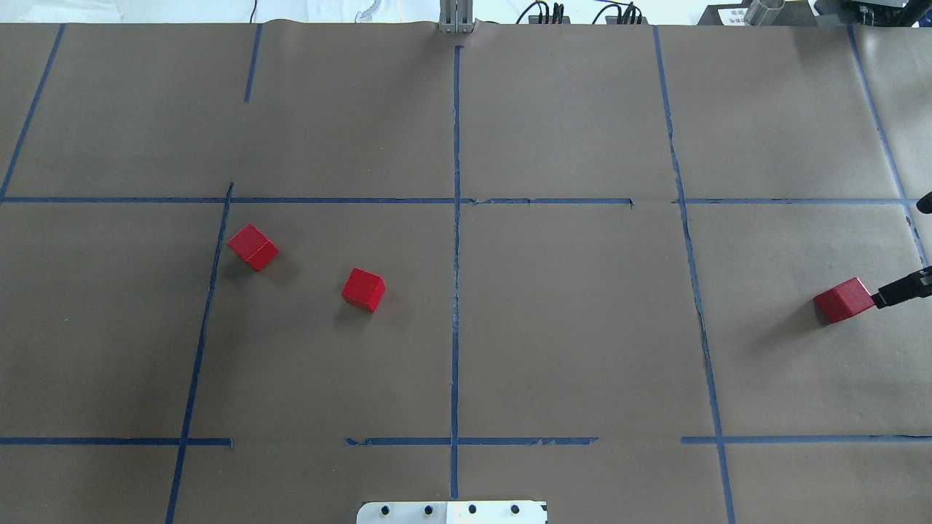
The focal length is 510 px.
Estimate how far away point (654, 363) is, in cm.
79.8
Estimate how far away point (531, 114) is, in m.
0.967
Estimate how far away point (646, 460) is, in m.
0.749
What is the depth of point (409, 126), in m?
0.948
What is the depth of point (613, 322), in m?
0.825
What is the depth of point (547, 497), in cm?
73.2
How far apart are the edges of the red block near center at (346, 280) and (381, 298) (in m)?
0.062
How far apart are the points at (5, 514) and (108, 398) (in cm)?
18.8
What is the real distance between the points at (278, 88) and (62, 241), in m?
0.454
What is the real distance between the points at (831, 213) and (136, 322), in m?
1.186
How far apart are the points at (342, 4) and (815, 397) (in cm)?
123.6
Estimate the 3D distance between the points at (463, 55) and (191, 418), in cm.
80.3
